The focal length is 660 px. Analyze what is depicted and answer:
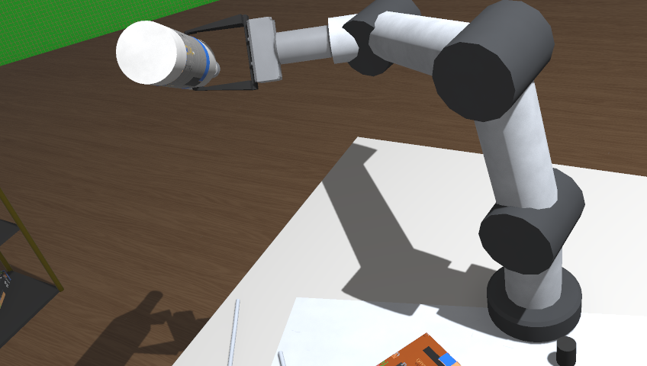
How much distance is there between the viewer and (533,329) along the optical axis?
0.75 meters

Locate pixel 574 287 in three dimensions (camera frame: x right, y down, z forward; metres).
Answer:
(0.299, 0.124, 0.779)

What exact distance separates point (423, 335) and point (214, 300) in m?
1.16

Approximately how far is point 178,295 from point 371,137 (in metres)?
0.89

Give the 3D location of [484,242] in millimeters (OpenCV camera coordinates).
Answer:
(178, 66, 724)

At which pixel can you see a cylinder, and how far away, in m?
(566, 351), 0.719 m

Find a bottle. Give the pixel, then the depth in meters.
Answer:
(165, 56), 0.793 meters

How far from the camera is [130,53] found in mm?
796

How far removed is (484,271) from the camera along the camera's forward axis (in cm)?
87.6

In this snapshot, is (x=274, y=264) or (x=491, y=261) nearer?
(x=491, y=261)

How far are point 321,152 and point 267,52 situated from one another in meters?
1.41

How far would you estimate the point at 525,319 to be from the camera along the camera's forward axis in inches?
29.80

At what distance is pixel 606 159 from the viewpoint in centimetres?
197.9

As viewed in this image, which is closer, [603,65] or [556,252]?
[556,252]

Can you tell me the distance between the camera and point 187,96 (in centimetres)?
289.2

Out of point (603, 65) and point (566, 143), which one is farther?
point (603, 65)

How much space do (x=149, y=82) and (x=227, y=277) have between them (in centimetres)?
117.7

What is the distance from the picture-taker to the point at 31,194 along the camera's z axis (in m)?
2.50

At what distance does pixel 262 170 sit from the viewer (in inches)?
90.90
